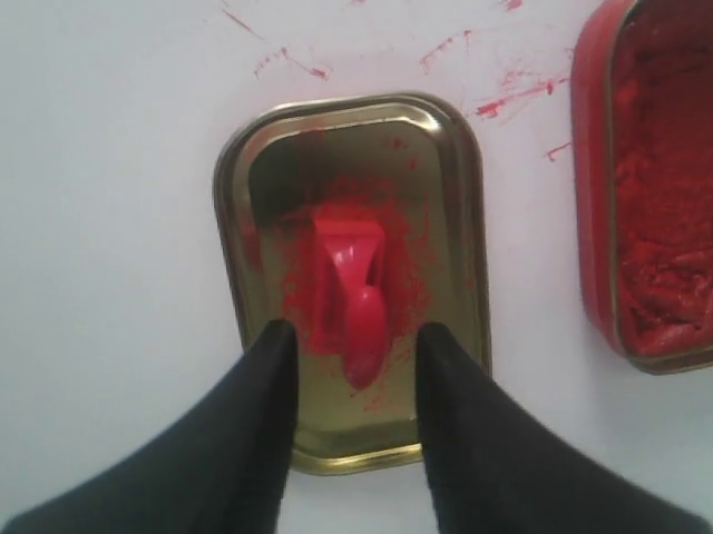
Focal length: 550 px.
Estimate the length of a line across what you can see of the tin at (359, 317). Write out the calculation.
Real span ≈ 13.9 cm
Endpoints: (340, 99), (373, 468)
Span in the image = √((373 - 340)² + (468 - 99)²) = 370 px
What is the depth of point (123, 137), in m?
0.175
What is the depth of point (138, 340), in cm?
19.5
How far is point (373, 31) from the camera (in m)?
0.174
